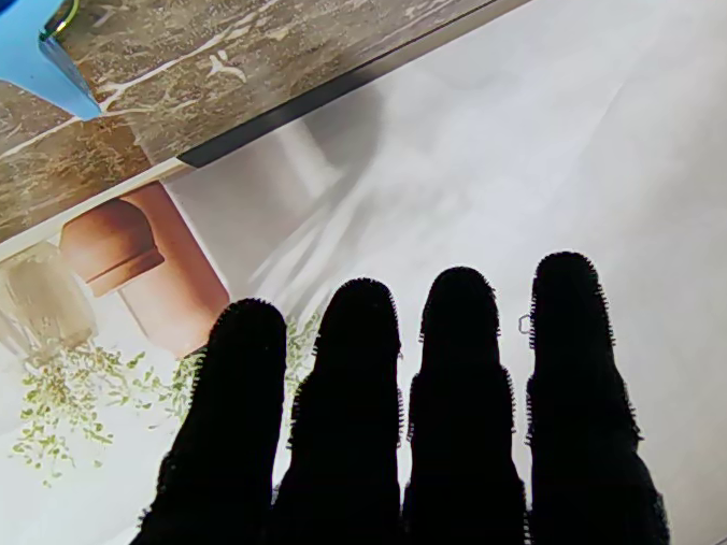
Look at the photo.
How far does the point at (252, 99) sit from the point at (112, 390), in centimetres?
Around 32.1cm.
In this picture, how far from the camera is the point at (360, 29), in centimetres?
Around 40.2cm.
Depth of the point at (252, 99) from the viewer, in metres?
Around 0.445m.
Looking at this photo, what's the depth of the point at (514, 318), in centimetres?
Around 61.4cm.
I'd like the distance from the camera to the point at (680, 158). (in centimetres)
Around 60.3cm.
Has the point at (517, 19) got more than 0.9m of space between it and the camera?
No.
